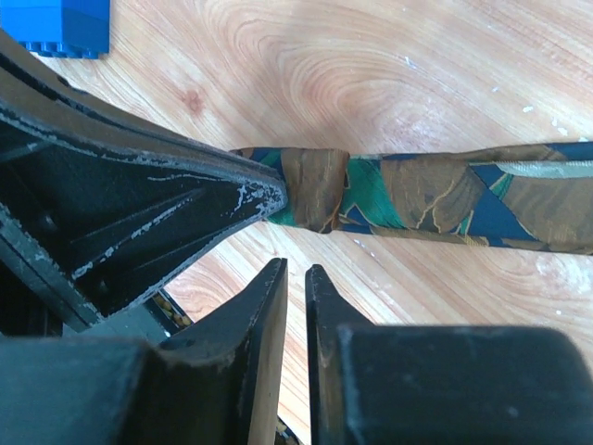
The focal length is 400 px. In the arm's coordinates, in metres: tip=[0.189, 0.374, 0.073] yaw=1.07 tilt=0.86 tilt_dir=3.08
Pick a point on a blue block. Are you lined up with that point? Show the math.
Blue block: pixel (56, 31)
Where the gripper would land if lowered vertically: (351, 243)
Gap right in the image ≈ -0.171 m
Gap up in the image ≈ 0.119 m
Image right, in the arm's axes = (cos(yaw), sin(yaw)) = (cos(1.07), sin(1.07)) = (0.480, 0.877)
Image up, in the arm's axes = (-sin(yaw), cos(yaw)) = (-0.877, 0.480)
Move = gap right × image right + gap up × image up = -0.171 × (0.480, 0.877) + 0.119 × (-0.877, 0.480) = (-0.186, -0.093) m
Goal = tip + move = (0.189, 0.374) + (-0.186, -0.093) = (0.003, 0.281) m
Distance to move = √((-0.186)² + (-0.093)²) = 0.208 m
Lined up (within 0.02 m)? 0.208 ≥ 0.02, so no
